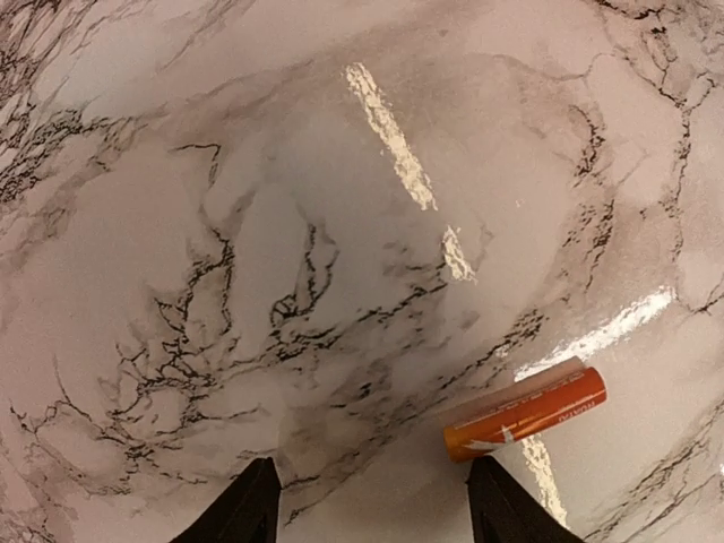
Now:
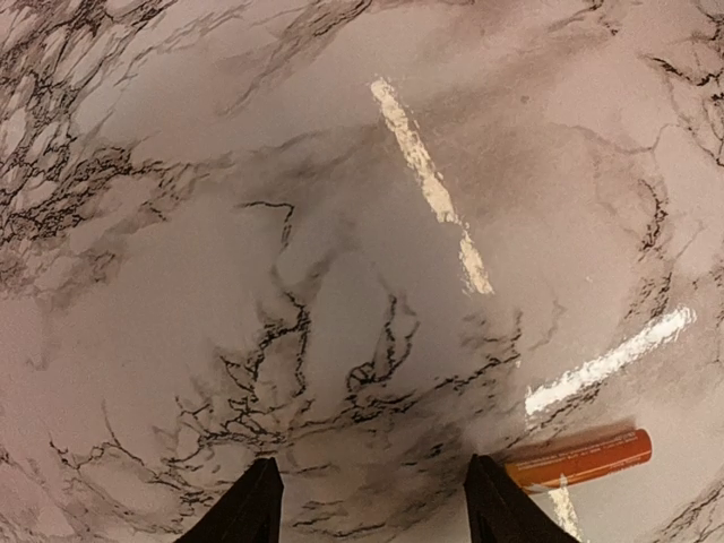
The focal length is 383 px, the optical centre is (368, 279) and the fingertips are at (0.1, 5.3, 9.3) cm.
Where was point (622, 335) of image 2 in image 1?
[562, 264]
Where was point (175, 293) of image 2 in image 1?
[116, 239]
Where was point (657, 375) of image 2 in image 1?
[607, 311]
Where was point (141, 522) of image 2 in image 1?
[93, 484]
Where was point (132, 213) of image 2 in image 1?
[81, 168]
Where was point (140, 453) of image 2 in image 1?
[88, 407]
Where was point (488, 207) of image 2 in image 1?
[406, 134]
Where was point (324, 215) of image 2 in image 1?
[247, 151]
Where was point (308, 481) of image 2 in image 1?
[239, 427]
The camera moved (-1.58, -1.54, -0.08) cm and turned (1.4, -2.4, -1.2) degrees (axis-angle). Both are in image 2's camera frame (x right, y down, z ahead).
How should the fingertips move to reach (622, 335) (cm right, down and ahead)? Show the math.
In image 1: (562, 264)
Lens distortion: too large to triangulate
Depth ≈ 8.7 cm
Right of the camera ≈ 6.8 cm
Down from the camera ≈ 1.5 cm
Offset = (right, down, depth) - fingertips = (6.8, 1.5, 8.7) - (0.1, 5.3, 9.3) = (6.7, -3.8, -0.6) cm
Is that point where the fingertips would close? no
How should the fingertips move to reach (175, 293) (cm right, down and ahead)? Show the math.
In image 1: (116, 239)
Lens distortion: too large to triangulate
Depth ≈ 10.4 cm
Right of the camera ≈ -5.7 cm
Down from the camera ≈ 0.4 cm
Offset = (right, down, depth) - fingertips = (-5.7, 0.4, 10.4) - (0.1, 5.3, 9.3) = (-5.8, -4.9, 1.1) cm
Is that point where the fingertips would close? no
